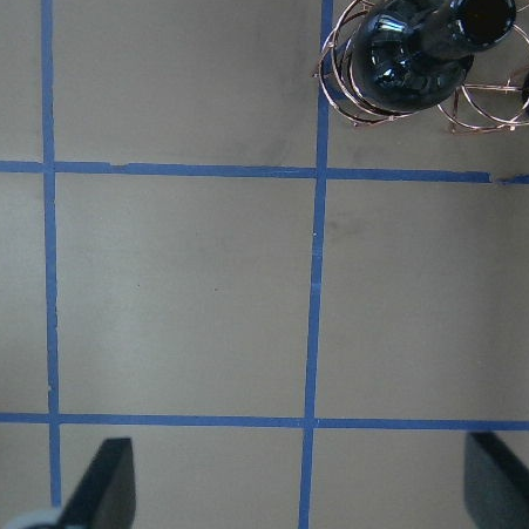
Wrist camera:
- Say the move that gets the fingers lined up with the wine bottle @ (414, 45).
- You'd go 72 mm right and 154 mm up.
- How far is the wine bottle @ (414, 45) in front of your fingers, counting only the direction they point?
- 142 mm ahead.
